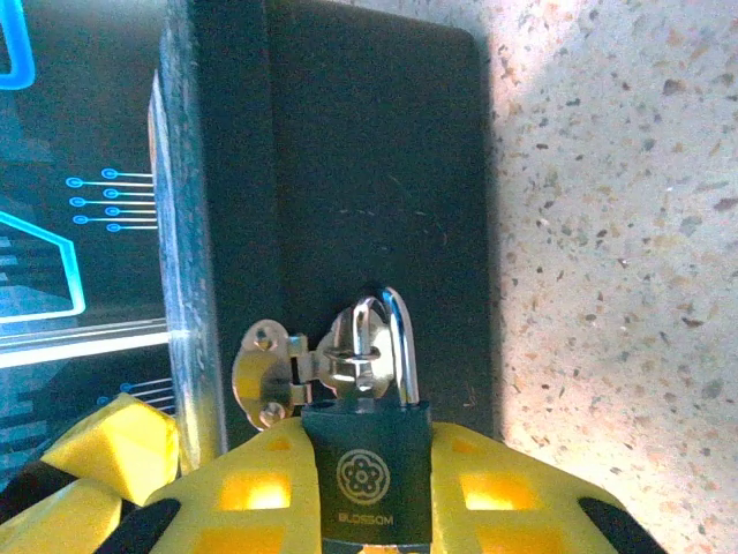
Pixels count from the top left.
sensor-to-padlock located at (367, 473) distance: 79 mm
farther from viewpoint the hasp located at (283, 375) vs pixel (473, 323): Pixel (473, 323)
measured distance the padlock located at (367, 473) to the hasp located at (283, 375): 27 mm
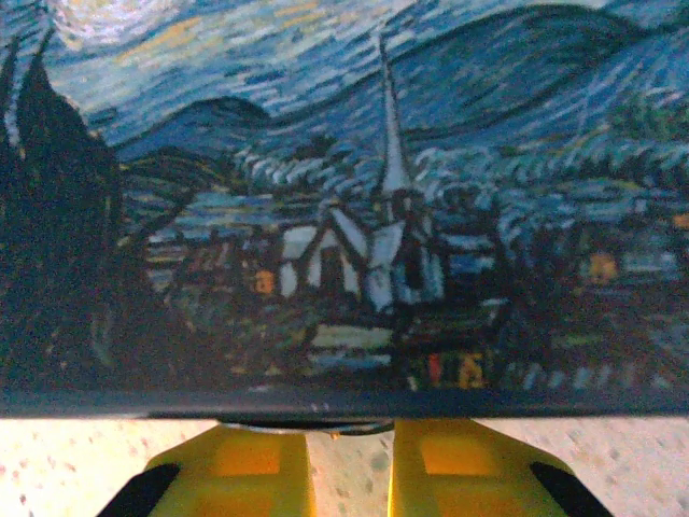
sensor-to-pixel (26, 489) distance: 121 mm
measured distance pixel (26, 489) to pixel (338, 464): 92 mm
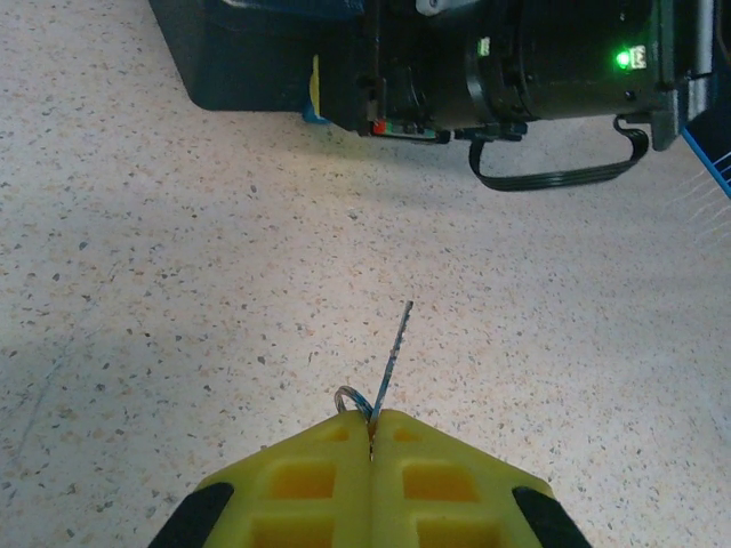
sensor-to-pixel (659, 491) distance: 284 mm
measured distance pixel (170, 381) to pixel (616, 498): 263 mm
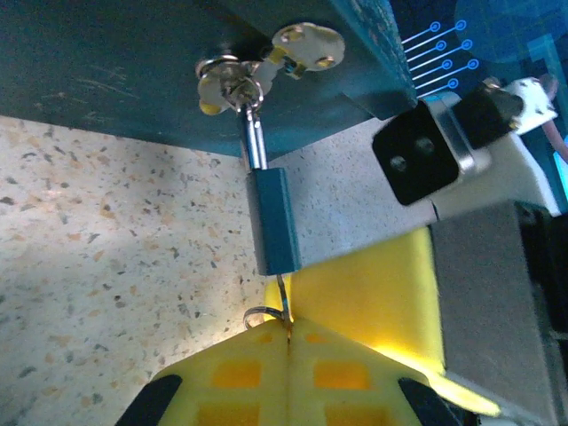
sensor-to-key located at (284, 299) distance: 95 mm
measured distance the hasp located at (240, 79) to the padlock located at (270, 223): 33 mm
